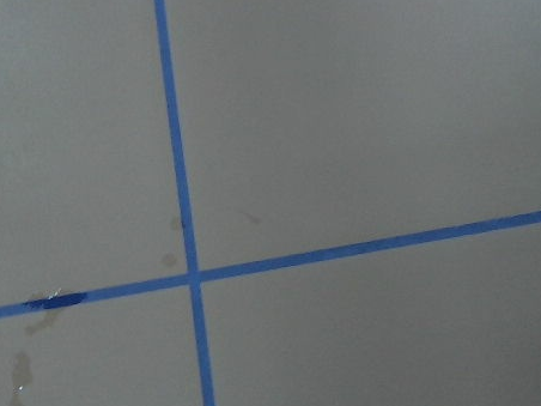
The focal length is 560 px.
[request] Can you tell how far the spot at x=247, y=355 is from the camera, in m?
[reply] 0.480 m
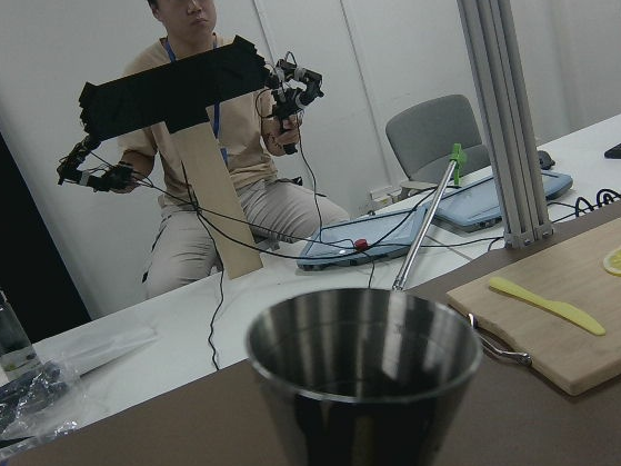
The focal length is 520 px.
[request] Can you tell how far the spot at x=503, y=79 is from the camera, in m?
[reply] 0.696 m
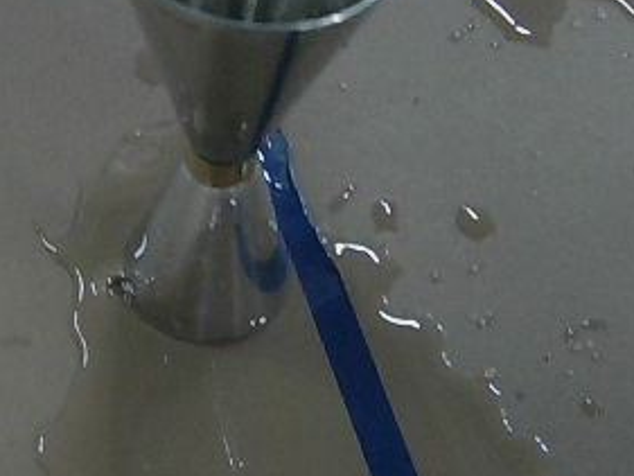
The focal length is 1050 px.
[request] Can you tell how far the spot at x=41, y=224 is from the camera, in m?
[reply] 0.257 m
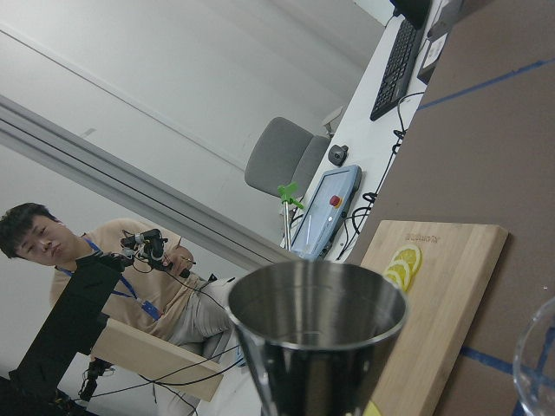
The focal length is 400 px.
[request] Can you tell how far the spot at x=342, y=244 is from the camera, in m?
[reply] 1.007 m
